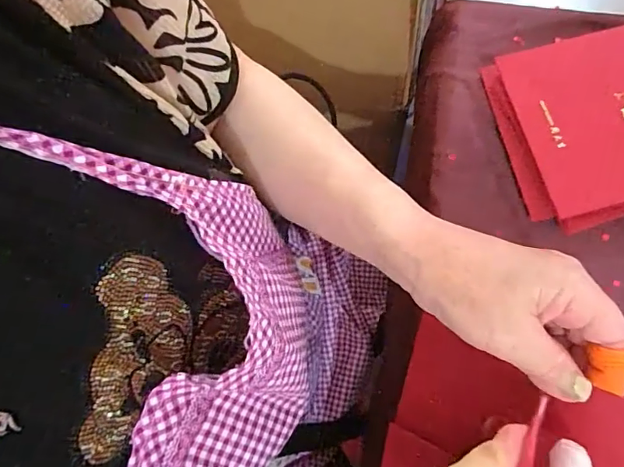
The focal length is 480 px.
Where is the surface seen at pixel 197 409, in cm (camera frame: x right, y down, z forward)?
(-5.6, 8.8, 25.2)

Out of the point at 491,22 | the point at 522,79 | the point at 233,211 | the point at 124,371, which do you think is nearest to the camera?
the point at 124,371

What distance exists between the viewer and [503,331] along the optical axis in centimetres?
22.0

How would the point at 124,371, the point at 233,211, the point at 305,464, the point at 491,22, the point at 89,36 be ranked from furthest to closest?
1. the point at 305,464
2. the point at 491,22
3. the point at 233,211
4. the point at 124,371
5. the point at 89,36

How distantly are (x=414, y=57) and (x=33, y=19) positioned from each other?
0.362m

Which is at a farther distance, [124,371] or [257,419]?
[257,419]

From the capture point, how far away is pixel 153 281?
226 millimetres

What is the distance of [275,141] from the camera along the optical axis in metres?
0.314

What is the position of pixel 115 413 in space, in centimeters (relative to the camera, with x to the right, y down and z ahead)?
(-8.4, 7.7, 21.9)

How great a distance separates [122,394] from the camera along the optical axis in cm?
22.1

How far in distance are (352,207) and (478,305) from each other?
0.297 ft

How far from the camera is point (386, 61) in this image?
0.465 metres

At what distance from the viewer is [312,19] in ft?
1.437

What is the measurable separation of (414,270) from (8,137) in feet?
0.581

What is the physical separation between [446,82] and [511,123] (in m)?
0.075

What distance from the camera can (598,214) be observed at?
330 millimetres

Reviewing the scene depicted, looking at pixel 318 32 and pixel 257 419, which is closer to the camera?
pixel 257 419

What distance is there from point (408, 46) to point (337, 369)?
1.117ft

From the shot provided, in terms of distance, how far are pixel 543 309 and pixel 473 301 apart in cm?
3.6

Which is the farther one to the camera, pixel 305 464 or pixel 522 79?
pixel 305 464

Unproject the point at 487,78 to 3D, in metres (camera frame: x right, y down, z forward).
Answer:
(0.149, -0.131, 0.387)

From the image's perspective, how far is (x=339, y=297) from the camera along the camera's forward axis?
522mm

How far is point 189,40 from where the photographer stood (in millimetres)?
254
